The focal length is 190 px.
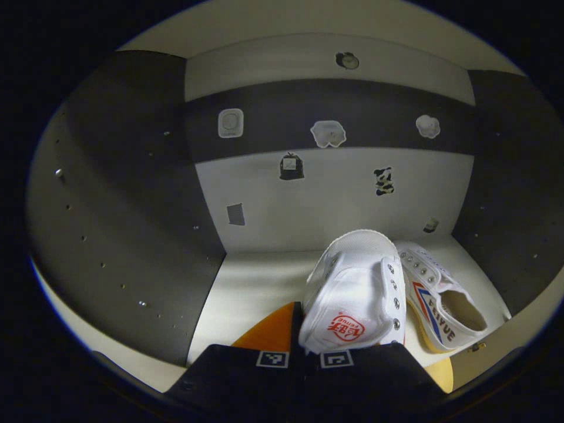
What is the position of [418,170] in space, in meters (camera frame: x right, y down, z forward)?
(0.210, -0.075, 0.229)

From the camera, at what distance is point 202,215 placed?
28.8cm

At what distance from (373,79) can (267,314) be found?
395 mm

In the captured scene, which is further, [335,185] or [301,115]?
[335,185]

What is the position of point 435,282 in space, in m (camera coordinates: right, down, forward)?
(0.184, 0.100, 0.156)

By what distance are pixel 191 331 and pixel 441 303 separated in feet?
1.056

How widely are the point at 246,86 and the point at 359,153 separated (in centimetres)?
18.8

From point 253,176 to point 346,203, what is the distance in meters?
0.152

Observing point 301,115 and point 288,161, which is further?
point 288,161

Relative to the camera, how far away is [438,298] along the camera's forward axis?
138 mm

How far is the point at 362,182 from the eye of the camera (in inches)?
10.18

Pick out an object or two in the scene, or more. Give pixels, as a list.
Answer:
- shoe cabinet (123, 235)

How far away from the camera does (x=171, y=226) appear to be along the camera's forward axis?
207 millimetres

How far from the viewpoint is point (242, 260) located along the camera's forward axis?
0.345m

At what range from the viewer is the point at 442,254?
0.258 m

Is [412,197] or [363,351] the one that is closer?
[363,351]

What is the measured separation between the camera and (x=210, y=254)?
0.980ft

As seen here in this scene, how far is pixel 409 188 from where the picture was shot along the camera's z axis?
250mm
